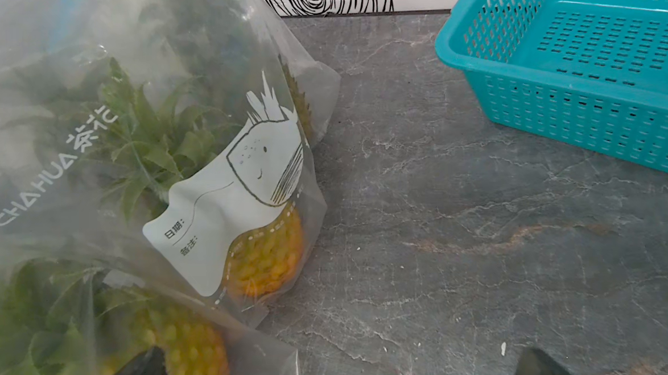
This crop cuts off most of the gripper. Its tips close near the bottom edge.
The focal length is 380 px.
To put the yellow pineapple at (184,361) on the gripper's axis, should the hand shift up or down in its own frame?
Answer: down
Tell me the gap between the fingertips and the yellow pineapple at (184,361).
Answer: about 227mm
